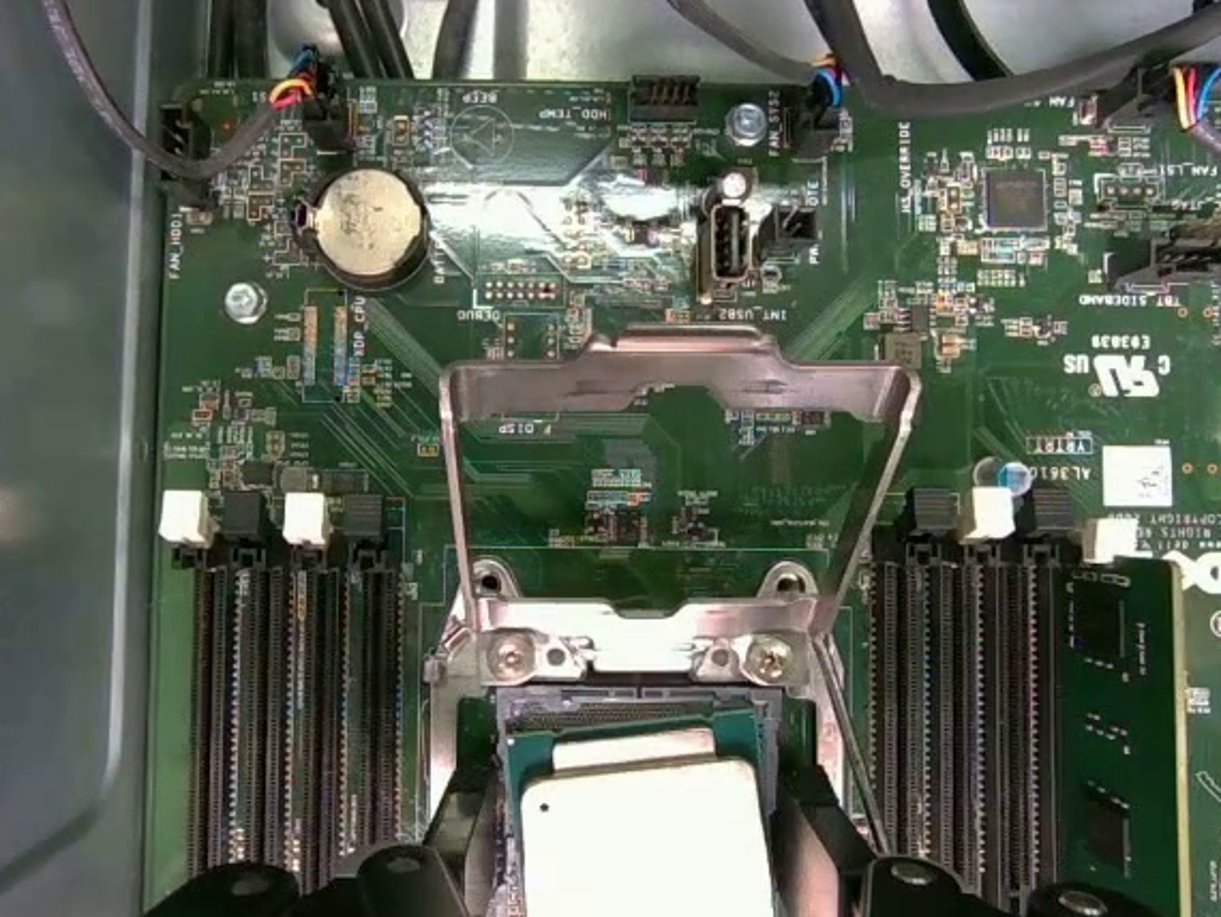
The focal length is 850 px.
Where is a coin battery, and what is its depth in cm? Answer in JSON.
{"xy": [369, 223], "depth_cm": 15.6}
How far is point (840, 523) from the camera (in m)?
0.159
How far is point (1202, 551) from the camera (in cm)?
15.8
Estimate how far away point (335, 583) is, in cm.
15.2
